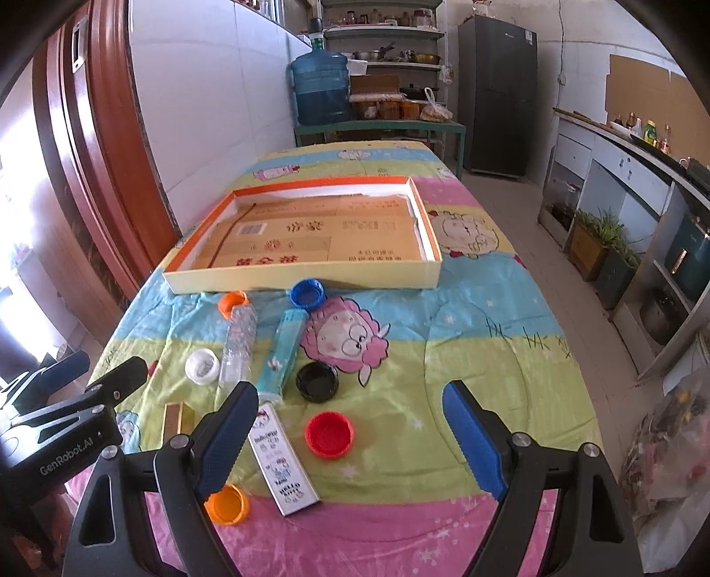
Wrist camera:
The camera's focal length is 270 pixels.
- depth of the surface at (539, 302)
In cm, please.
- Its depth is about 23.3 cm.
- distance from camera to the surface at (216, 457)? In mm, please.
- Around 69 mm.
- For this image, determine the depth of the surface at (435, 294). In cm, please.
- About 25.0 cm from the camera.
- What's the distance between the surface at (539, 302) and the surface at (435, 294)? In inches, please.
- That's roughly 4.6 in.
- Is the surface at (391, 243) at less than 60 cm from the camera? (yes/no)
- yes
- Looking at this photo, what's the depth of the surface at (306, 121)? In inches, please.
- It's about 42.0 in away.
